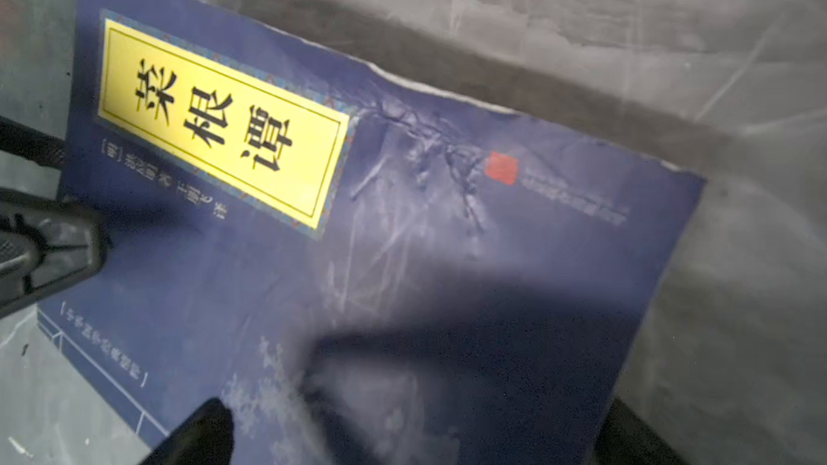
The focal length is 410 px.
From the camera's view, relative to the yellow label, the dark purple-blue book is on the right.
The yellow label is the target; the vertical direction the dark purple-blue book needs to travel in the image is up.
